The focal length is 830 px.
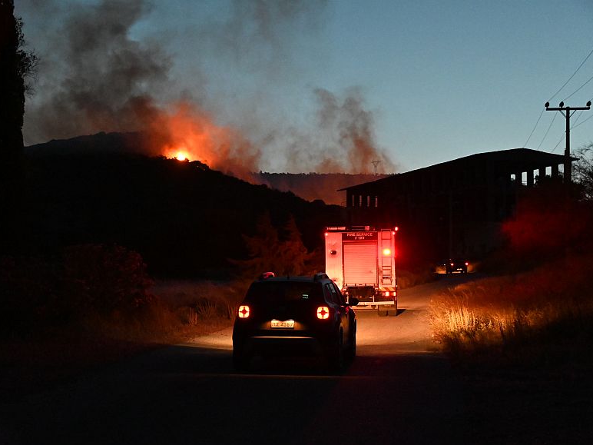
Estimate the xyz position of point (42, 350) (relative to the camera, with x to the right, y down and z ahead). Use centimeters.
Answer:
(-498, 251, 1638)

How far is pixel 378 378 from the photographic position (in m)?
13.5

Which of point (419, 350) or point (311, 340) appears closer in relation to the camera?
point (311, 340)

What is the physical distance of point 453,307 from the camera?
82.4 feet

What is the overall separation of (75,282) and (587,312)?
39.3 ft

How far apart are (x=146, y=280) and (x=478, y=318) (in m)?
9.25

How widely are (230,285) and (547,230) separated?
22.5 metres

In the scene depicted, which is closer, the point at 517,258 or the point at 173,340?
the point at 173,340

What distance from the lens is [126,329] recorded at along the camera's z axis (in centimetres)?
2103

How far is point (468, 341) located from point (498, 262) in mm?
50693

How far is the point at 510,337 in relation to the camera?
1761cm

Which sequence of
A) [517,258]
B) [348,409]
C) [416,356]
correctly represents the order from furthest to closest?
[517,258], [416,356], [348,409]

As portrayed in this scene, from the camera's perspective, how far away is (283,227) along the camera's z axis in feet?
161

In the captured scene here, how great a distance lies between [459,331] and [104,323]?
872 centimetres

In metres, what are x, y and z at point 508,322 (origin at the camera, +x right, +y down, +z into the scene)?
(5.08, 2.39, 19.89)

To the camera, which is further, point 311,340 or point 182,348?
point 182,348

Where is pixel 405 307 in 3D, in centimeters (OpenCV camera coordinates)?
(455, 354, 3486)

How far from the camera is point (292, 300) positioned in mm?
14650

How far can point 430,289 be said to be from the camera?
149 feet

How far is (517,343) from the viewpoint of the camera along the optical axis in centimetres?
1697

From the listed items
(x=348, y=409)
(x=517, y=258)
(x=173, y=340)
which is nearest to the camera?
(x=348, y=409)

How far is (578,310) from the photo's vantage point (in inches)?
761

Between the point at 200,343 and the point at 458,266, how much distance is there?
49055 millimetres
